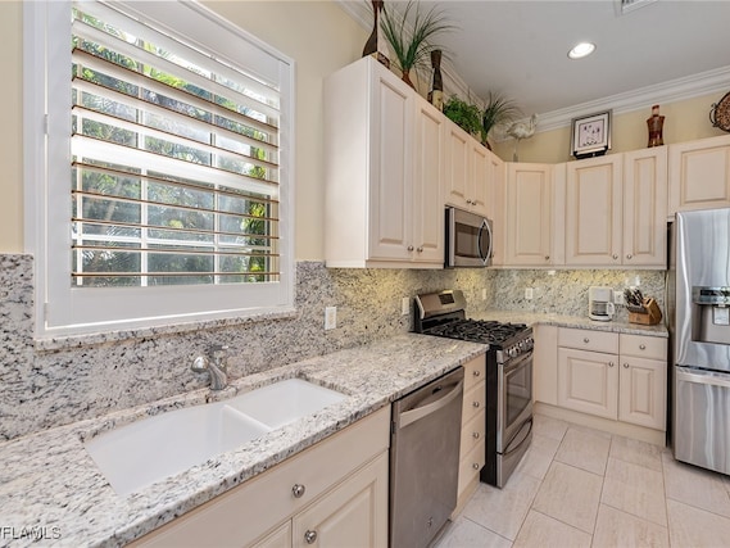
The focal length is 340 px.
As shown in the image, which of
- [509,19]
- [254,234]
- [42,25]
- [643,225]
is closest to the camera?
[42,25]

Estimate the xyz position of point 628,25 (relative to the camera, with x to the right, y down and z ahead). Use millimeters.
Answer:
(1681, -1587, 2052)

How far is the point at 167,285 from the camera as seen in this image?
1.23m

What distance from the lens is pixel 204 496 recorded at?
2.39ft

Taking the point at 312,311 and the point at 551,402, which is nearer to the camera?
the point at 312,311

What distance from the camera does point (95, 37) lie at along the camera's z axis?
1.07 metres

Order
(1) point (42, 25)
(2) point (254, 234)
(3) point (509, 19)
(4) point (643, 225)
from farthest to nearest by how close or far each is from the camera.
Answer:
(4) point (643, 225)
(3) point (509, 19)
(2) point (254, 234)
(1) point (42, 25)

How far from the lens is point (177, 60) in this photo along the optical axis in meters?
1.28

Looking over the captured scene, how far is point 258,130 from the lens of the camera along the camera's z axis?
1.48 metres

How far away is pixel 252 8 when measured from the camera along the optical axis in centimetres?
146

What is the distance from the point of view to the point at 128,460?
3.46 ft

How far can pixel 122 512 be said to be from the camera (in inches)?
25.9

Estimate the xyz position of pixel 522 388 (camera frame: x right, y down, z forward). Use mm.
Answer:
(1075, 772, 2220)

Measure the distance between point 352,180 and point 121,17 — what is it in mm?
955

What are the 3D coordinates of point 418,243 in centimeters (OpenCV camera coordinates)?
(31, -18, 189)

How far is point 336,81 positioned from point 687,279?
2500mm

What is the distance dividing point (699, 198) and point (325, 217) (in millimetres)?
2798

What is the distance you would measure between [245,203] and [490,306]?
2939 mm

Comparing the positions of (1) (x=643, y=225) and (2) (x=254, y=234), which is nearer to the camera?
(2) (x=254, y=234)

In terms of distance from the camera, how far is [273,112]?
5.04 feet

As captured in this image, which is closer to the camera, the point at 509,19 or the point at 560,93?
the point at 509,19

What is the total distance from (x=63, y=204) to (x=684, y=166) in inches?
144

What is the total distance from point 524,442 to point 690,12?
2.89 metres
